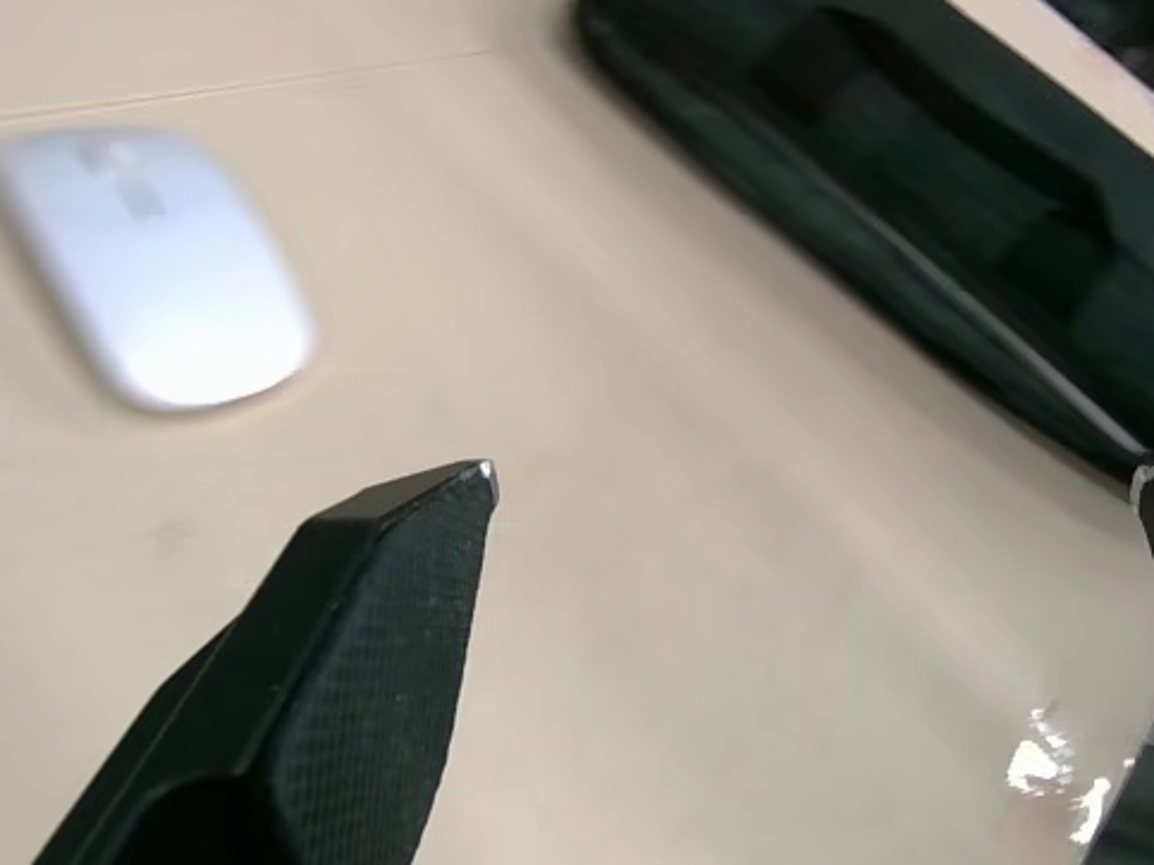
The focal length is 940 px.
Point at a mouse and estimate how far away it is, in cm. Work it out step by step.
Location: (151, 264)
Opposite edges: (57, 313), (249, 198)
Apparent span = sqrt((249 - 57)^2 + (313 - 198)^2) = 224 px
True span: about 6.8 cm
Distance from the camera = focal length * true span / apparent span = 940 * 6.8 / 224 = 28.5 cm
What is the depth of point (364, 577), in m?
0.070
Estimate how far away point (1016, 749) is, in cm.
28.1
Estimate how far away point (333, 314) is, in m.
0.288
